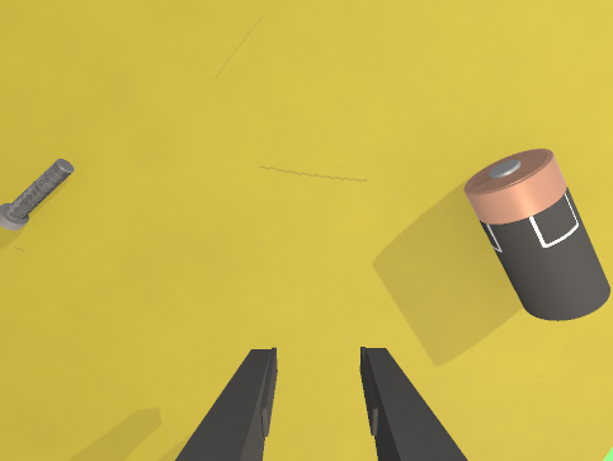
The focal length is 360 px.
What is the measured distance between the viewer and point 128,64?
0.389 ft

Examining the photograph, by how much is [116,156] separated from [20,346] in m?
0.094

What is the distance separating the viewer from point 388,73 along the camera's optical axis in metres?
0.116

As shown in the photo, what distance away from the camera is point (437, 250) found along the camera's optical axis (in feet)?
0.438

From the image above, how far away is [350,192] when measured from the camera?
128 mm

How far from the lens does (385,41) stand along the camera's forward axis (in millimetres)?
114

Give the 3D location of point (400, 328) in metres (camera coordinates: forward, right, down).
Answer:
(0.144, 0.038, 0.039)

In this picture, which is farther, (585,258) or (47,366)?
(47,366)

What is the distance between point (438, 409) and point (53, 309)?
0.541ft

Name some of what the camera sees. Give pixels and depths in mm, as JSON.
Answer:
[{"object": "bolt", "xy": [32, 196], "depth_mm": 125}, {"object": "battery", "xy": [538, 235], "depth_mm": 104}]

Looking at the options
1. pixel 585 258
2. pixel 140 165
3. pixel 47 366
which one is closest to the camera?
pixel 585 258

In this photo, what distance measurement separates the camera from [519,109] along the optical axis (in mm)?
118

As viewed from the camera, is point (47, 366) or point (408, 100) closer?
point (408, 100)

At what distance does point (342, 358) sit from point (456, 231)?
68 millimetres

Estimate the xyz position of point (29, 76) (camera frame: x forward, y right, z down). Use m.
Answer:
(0.121, -0.091, -0.050)

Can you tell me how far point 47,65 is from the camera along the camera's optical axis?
0.120m

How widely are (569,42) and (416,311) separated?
0.102m

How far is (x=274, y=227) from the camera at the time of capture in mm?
133
